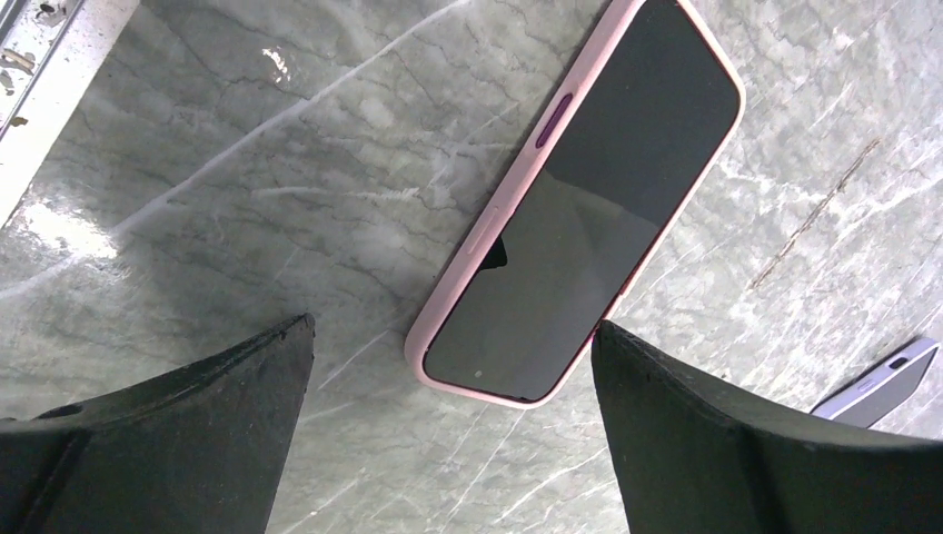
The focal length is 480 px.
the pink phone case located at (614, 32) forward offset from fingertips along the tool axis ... 0.065 m
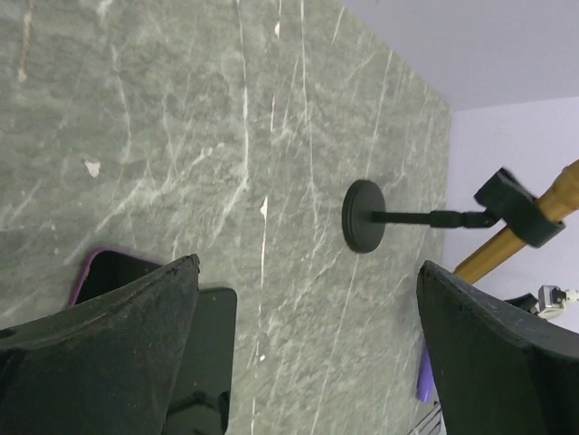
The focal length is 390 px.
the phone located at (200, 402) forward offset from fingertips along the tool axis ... 0.012 m
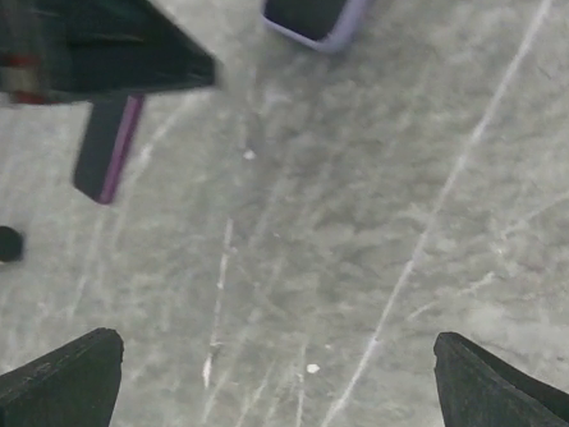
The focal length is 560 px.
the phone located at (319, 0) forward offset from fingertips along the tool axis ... 0.237 m
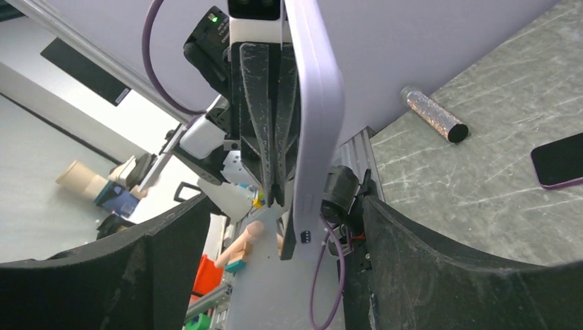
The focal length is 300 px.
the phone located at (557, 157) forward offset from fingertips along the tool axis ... 0.175 m
